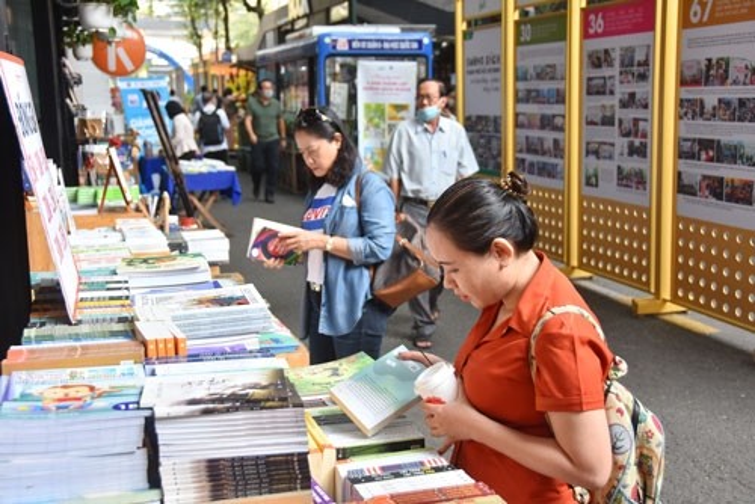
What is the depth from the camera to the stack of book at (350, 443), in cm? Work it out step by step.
Edge pixels: (310, 446), (425, 446)
True size across the line of sight ≈ 25.0 cm
Size in pixels = 425 − 310 = 115 px
Focal length ≈ 890 px
Depth = focal length × true size ÷ size in pixels = 890 × 25.0 ÷ 115 = 193.5 cm
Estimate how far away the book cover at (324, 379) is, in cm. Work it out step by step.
Edge pixels: (287, 380), (374, 360)
True size across the line of sight ≈ 23.4 cm
Size in pixels = √((374 − 287)² + (380 − 360)²) = 89 px
Depth = focal length × true size ÷ size in pixels = 890 × 23.4 ÷ 89 = 234.0 cm
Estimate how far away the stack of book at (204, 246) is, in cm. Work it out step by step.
Edge pixels: (187, 246), (230, 246)
True size across the line of sight ≈ 20.1 cm
Size in pixels = 230 − 187 = 43 px
Depth = focal length × true size ÷ size in pixels = 890 × 20.1 ÷ 43 = 416.0 cm
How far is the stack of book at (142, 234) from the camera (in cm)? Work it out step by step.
Edge pixels: (116, 220), (169, 252)
True size across the line of sight ≈ 28.7 cm
Size in pixels = √((169 − 116)² + (252 − 220)²) = 62 px
Depth = focal length × true size ÷ size in pixels = 890 × 28.7 ÷ 62 = 412.0 cm
